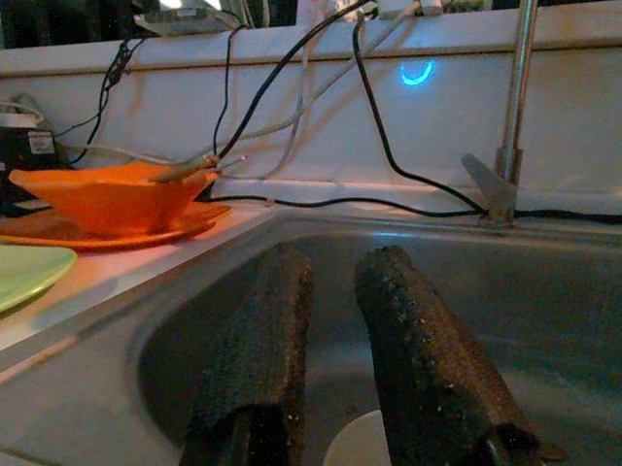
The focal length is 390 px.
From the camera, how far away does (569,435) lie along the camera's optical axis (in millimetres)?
382

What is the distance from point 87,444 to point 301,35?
486mm

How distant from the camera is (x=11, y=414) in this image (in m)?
0.149

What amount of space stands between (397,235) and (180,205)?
9.45 inches

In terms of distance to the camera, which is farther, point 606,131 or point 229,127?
point 229,127

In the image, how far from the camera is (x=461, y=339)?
0.065 meters

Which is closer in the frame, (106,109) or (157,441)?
(157,441)

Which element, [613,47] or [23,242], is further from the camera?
[613,47]

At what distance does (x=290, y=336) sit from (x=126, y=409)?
4.87 inches

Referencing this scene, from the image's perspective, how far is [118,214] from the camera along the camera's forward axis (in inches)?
14.37

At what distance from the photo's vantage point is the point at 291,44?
500 mm

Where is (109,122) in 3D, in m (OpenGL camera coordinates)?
(-0.324, 0.173, -0.622)

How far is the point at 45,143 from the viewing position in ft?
2.010

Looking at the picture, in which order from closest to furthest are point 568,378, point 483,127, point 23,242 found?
point 23,242 < point 568,378 < point 483,127

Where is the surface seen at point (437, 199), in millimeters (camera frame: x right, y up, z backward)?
(165, 39, -497)

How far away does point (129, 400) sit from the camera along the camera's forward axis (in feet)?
0.521

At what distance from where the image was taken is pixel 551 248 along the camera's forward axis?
1.323ft

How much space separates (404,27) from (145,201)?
35.5cm

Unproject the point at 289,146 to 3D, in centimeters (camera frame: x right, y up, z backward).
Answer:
(-2.9, 11.8, -54.7)

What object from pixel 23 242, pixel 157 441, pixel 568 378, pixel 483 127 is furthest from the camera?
pixel 483 127

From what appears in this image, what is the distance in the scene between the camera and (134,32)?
63.1 centimetres

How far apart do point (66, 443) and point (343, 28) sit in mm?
488

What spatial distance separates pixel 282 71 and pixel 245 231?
9.25 inches
